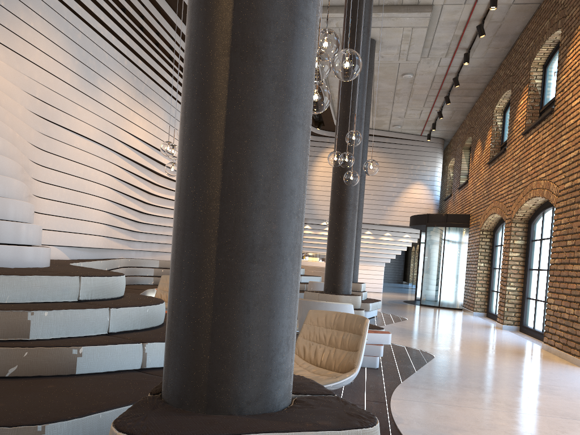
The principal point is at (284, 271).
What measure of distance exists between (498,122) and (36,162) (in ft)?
35.6

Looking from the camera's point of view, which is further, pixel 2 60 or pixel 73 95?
pixel 73 95

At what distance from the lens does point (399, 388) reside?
4616 mm

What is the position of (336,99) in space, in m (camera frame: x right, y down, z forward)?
(1.61, -5.32, 15.47)

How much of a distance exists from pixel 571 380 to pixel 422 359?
1.60 m

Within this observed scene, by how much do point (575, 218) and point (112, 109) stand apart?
6.69m

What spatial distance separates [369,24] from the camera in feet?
21.4

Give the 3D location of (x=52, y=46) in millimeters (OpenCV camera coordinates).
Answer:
(-2669, -2589, 5751)

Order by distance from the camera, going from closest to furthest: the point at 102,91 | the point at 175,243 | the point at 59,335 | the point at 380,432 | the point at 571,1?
the point at 175,243 < the point at 59,335 < the point at 380,432 < the point at 102,91 < the point at 571,1

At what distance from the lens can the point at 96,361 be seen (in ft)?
9.44

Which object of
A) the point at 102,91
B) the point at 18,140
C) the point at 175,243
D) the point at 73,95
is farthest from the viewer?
the point at 102,91

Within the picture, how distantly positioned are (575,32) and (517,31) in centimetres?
321

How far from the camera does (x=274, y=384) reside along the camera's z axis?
1.33 metres

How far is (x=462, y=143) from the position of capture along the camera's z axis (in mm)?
16575

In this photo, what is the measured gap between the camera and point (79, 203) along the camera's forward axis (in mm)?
6492

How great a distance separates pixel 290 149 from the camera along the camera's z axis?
1317 mm

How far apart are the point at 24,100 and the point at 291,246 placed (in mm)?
5137

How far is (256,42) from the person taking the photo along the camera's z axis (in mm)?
1258

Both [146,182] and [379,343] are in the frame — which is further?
[146,182]

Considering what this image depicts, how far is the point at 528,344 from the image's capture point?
827cm

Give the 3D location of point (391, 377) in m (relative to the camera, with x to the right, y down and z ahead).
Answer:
(1.09, 1.08, 5.08)

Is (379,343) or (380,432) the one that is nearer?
(380,432)

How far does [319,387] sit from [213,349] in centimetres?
48
